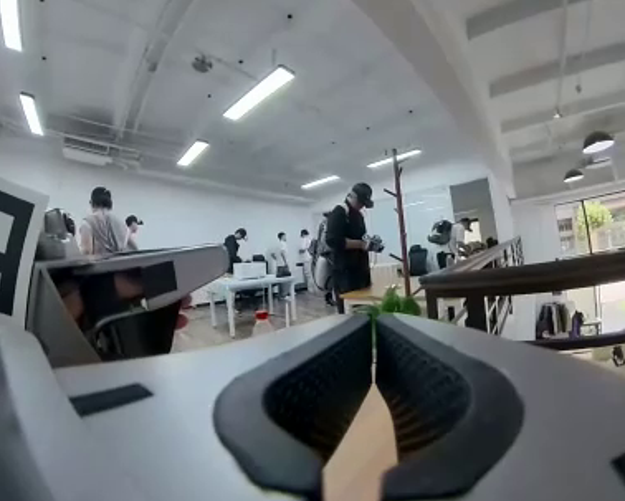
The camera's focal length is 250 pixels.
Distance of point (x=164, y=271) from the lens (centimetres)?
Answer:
15.7
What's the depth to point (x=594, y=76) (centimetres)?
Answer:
188.9
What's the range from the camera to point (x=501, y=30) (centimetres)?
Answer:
181.4
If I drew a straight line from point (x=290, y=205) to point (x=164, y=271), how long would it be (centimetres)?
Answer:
732.4
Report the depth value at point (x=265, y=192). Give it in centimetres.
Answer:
657.6
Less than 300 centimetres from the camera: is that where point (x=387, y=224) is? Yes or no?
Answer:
No
